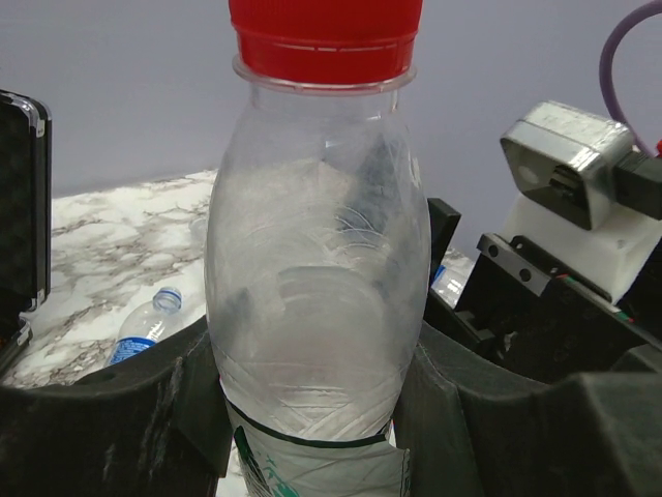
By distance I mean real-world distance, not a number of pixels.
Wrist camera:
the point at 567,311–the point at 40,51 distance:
0.627 metres
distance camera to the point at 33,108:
0.330 metres
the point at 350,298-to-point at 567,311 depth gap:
0.082 metres
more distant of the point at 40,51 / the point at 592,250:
the point at 40,51
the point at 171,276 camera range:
0.543 metres
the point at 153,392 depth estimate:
0.070 metres
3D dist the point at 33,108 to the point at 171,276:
0.263 metres
